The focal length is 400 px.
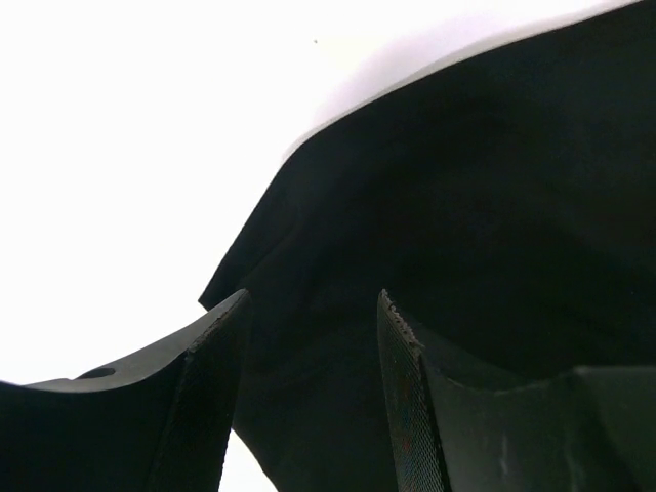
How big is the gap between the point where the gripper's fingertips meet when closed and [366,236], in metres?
0.069

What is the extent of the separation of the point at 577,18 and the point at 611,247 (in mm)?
111

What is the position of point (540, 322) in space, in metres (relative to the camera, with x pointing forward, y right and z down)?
(0.218, 0.116, 0.039)

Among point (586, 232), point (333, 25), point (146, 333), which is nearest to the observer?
point (333, 25)

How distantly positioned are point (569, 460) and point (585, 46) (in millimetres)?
206

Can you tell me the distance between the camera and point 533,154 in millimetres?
194

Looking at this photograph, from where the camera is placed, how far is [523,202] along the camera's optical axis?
20.0cm

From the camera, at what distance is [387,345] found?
0.111 meters

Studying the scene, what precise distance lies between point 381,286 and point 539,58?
5.16 inches

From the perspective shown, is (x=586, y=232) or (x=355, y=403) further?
(x=355, y=403)

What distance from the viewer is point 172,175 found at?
20.5cm

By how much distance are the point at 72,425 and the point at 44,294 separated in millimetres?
218

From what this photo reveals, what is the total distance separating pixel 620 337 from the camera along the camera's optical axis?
21.9 centimetres

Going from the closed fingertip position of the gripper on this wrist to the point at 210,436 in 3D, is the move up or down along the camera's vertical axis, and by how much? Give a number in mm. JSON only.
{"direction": "down", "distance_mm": 28}

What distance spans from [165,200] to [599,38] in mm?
220

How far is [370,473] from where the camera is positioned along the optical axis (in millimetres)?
250

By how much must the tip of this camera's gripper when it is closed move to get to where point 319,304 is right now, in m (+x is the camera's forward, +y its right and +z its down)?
(0.070, 0.001, 0.013)

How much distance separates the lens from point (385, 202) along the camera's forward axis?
203mm

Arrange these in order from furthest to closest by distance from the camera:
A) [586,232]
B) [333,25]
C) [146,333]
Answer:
1. [146,333]
2. [586,232]
3. [333,25]

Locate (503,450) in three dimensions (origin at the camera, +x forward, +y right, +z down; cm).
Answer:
(4.6, 2.0, 2.3)

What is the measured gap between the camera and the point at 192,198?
0.208 m

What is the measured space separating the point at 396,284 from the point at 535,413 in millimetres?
176

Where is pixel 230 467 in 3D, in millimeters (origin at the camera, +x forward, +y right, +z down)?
(257, -63, 140)

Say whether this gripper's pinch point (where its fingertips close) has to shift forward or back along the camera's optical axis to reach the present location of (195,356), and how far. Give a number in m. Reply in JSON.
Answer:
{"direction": "back", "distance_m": 0.064}

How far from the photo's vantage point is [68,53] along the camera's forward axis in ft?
0.622

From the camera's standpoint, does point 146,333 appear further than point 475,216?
Yes
